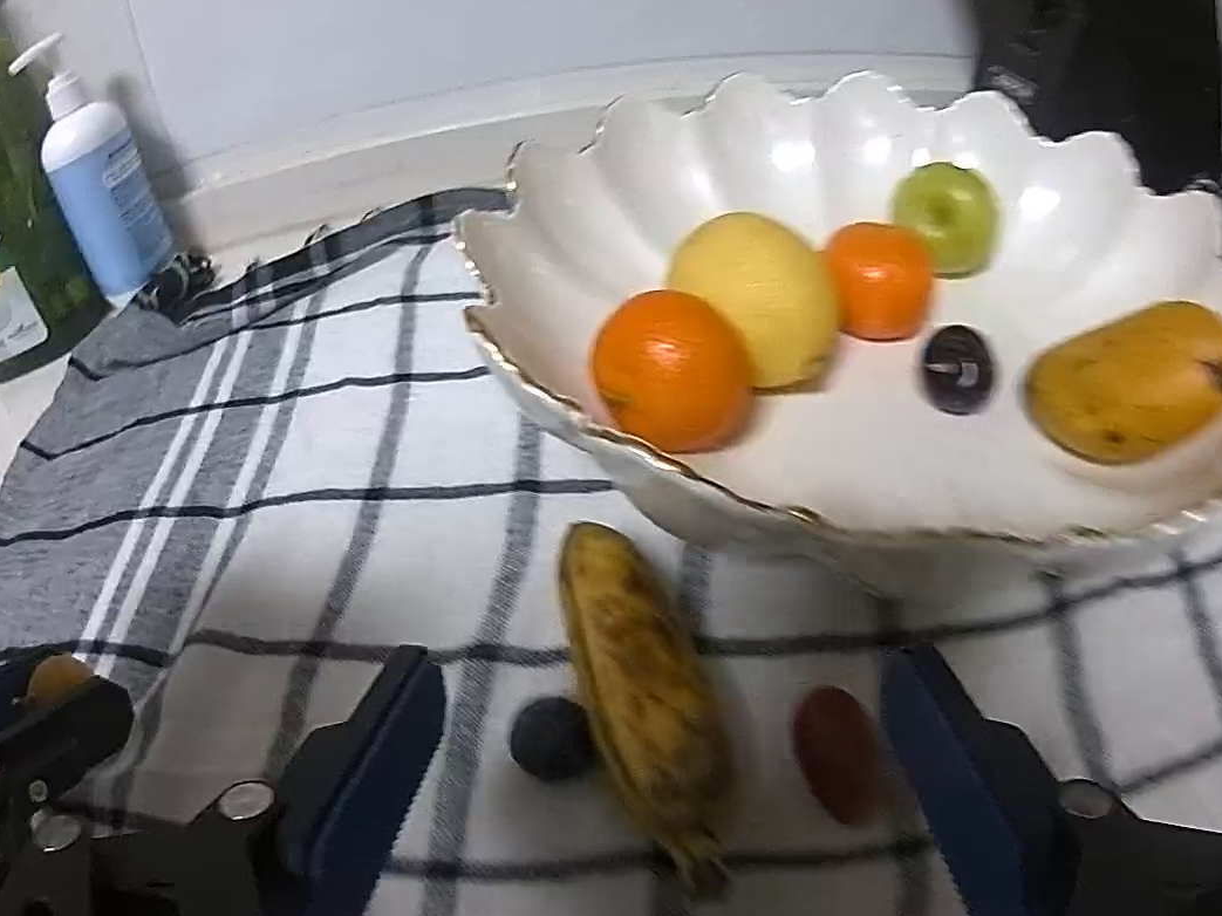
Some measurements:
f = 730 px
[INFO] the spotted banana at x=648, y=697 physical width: 3 cm
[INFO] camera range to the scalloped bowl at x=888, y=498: 21 cm
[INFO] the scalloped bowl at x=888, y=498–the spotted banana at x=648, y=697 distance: 10 cm
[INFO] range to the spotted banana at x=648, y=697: 15 cm
